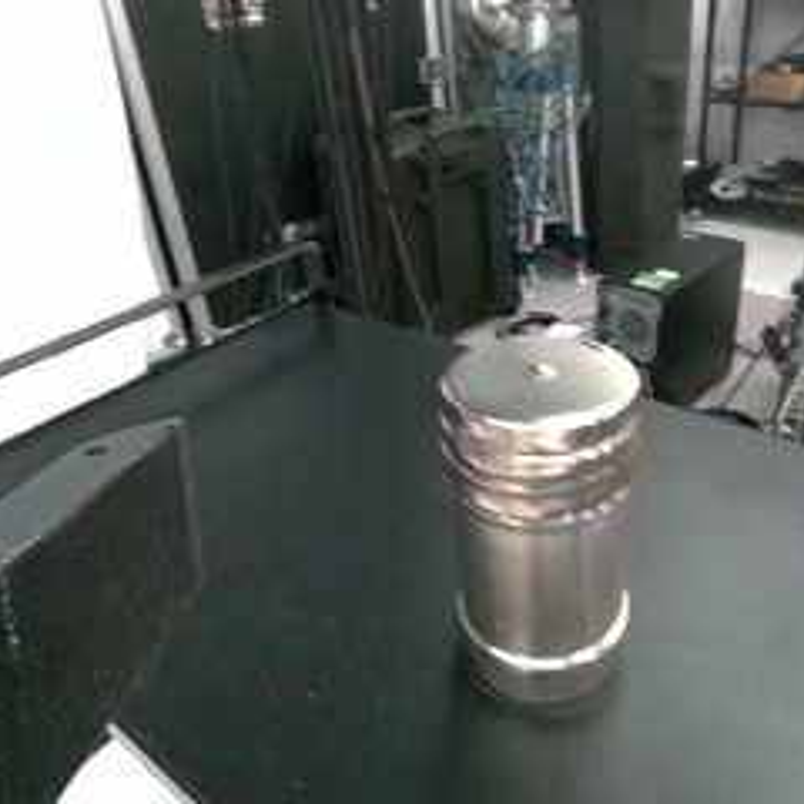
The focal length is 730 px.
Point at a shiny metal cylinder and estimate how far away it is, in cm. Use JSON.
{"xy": [537, 417], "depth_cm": 13.8}
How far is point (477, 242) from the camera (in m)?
2.091
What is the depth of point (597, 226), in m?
2.416
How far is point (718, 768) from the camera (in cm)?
15.8
